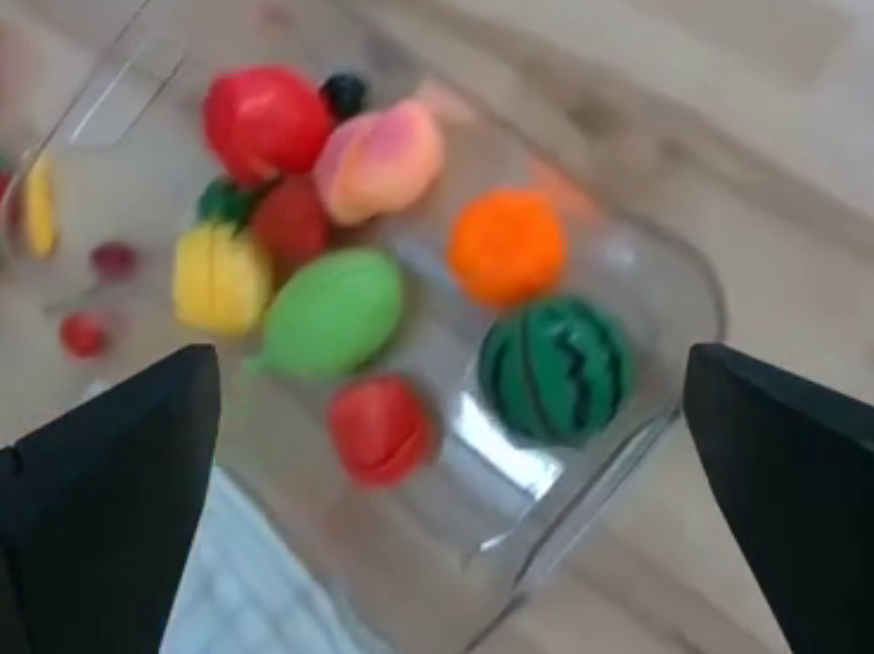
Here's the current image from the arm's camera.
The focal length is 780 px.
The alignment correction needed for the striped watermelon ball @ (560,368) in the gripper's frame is 5 centimeters right and 9 centimeters down.
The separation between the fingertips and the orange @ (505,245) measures 22 centimeters.
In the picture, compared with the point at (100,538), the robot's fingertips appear higher.
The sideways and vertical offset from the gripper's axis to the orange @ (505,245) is 3 centimeters right and 6 centimeters down.
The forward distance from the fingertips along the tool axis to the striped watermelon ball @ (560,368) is 16 centimeters.
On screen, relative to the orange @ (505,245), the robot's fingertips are lower.
